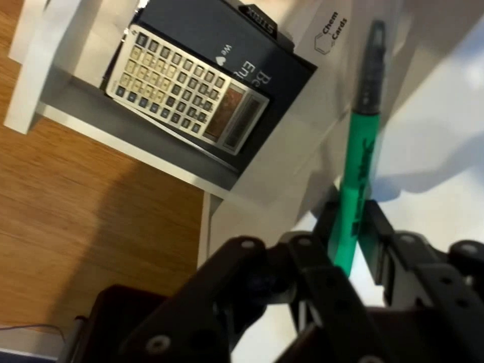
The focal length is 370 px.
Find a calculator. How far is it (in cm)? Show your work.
Position in the image: (164, 82)
Edge pixels: (117, 57), (252, 130)
Apparent span = √((252 − 117)² + (130 − 57)²) = 153 px
True span ≈ 13.6 cm
Distance from the camera = focal length × true span / apparent span = 370 × 13.6 / 153 = 32.9 cm
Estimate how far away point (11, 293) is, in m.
1.196
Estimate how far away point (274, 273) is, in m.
0.113
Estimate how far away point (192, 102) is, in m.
0.350
